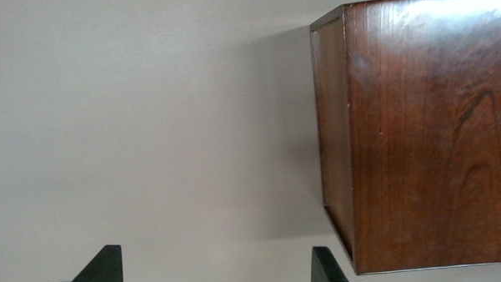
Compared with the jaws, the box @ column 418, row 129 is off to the right.
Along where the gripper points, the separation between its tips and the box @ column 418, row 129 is 22 cm.
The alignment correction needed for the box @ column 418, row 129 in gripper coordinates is 23 cm right and 6 cm up.
